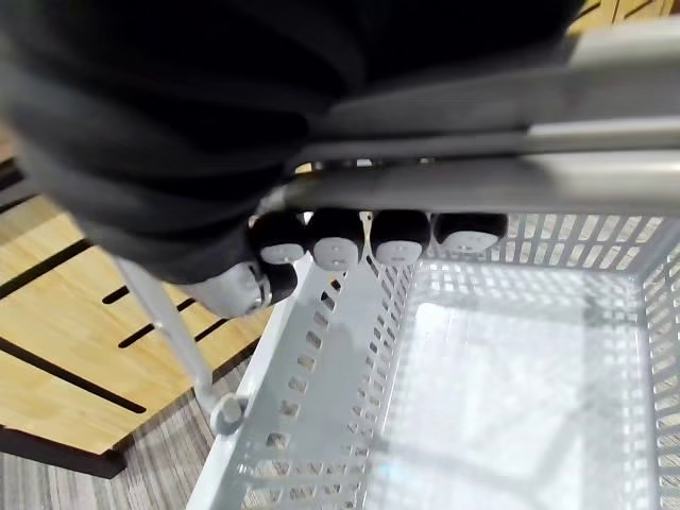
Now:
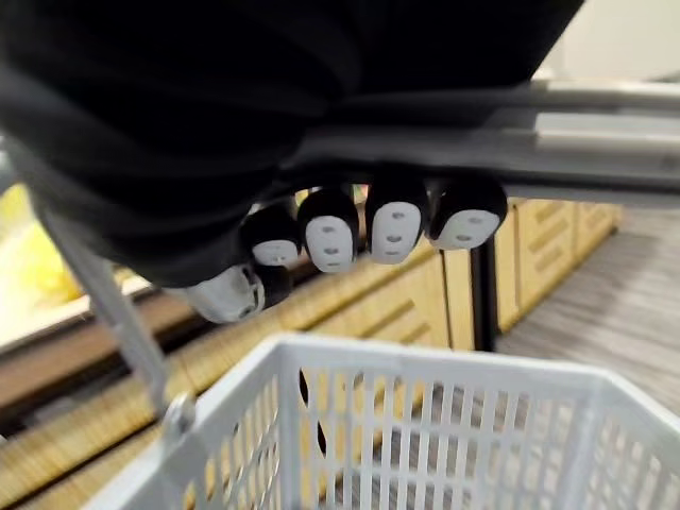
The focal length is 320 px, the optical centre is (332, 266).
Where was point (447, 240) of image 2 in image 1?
moved
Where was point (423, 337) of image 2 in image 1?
hidden
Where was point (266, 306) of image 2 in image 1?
on the gripper
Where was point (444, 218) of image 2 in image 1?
on the gripper
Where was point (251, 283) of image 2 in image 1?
on the gripper
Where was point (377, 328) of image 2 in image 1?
hidden
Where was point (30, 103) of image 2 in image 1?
on the gripper
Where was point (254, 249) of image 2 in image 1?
on the gripper
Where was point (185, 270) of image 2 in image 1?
on the gripper
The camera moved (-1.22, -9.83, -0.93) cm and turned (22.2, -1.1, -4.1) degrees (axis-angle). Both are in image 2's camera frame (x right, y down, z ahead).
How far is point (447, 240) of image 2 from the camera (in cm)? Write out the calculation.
In image 1: it moved, so can't triangulate
Depth: about 9.1 cm
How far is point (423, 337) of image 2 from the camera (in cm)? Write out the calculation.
In image 1: hidden, so can't triangulate
Depth: about 89.0 cm
